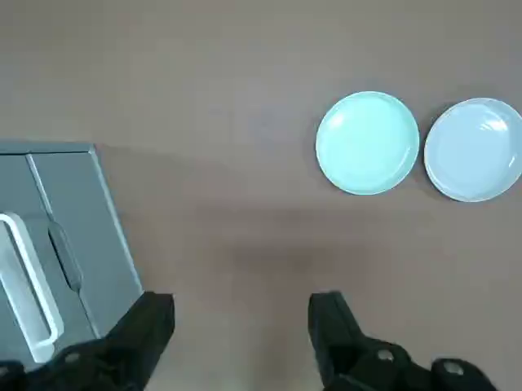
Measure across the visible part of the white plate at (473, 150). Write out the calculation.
True size ≈ 18.6 cm
Edges: (472, 98), (472, 202)
Size in pixels = 202 - 98 = 104 px
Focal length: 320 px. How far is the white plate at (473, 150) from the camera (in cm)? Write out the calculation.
Distance from the camera = focal length · true size / size in pixels = 320 · 18.6 / 104 = 57.2 cm
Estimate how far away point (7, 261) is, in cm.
36.4
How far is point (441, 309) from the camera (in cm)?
62.5
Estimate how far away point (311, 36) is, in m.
0.560
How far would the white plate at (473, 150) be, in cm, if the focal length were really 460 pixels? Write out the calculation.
Distance from the camera = focal length · true size / size in pixels = 460 · 18.6 / 104 = 82.3 cm
